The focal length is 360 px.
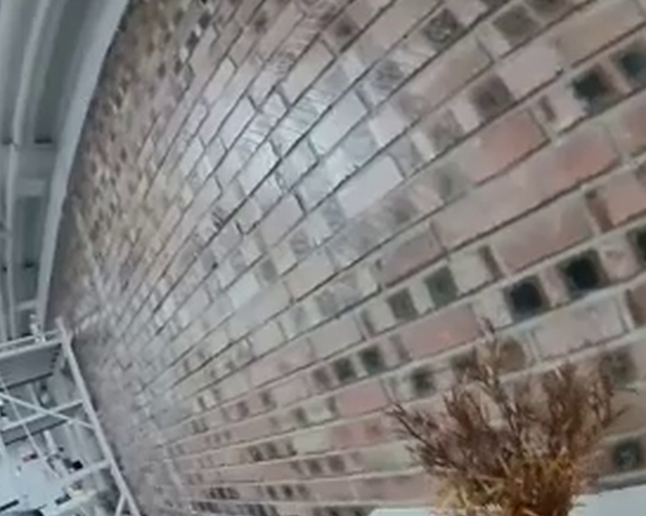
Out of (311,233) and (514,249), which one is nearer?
(514,249)

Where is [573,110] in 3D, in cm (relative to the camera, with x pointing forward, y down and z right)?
(38.5, -18.7, 29.2)

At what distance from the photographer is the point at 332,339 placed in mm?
635

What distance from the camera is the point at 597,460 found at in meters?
0.362

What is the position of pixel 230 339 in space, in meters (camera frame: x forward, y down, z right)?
(0.832, 0.193, -0.224)

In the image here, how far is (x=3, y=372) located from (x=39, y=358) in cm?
25.6

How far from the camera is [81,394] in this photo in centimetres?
184.4

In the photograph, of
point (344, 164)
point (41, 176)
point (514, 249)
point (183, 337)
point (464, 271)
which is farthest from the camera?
point (41, 176)

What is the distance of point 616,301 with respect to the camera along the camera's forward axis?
0.363m

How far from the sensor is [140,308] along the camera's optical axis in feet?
3.803

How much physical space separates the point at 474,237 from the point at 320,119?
0.321 meters

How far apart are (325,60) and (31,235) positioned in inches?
116.82

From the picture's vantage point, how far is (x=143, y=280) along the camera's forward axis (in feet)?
3.664

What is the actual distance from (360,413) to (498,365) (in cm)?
26.7

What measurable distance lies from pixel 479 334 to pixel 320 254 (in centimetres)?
29.7

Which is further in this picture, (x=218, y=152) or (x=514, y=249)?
(x=218, y=152)

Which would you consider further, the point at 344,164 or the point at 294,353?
the point at 294,353

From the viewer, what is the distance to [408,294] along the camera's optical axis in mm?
538

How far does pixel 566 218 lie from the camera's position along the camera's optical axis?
1.309ft

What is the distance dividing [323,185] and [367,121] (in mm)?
128

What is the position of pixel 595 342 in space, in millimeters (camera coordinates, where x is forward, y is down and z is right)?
(378, 85, 336)

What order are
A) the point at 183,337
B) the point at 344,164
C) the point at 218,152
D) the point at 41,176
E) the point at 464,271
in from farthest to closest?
the point at 41,176 → the point at 183,337 → the point at 218,152 → the point at 344,164 → the point at 464,271

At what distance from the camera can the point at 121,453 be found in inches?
66.70
